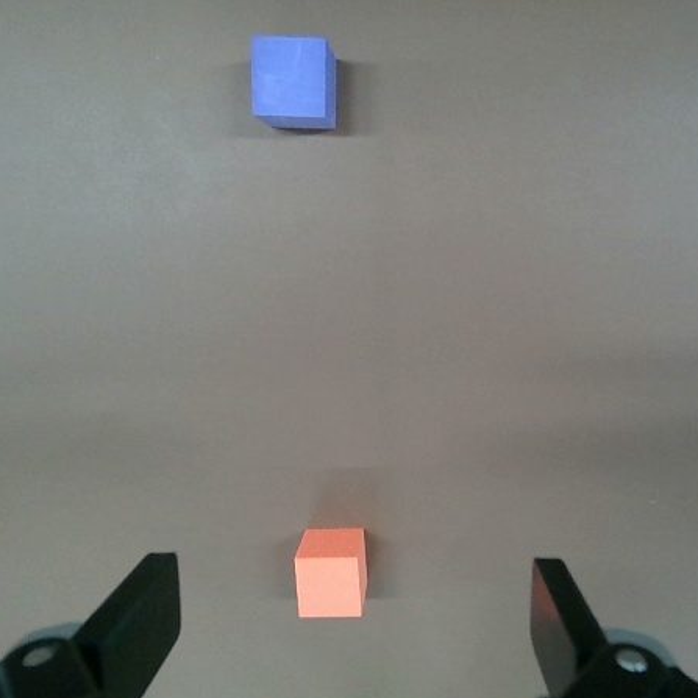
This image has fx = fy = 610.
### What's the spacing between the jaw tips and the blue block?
About 43 cm.

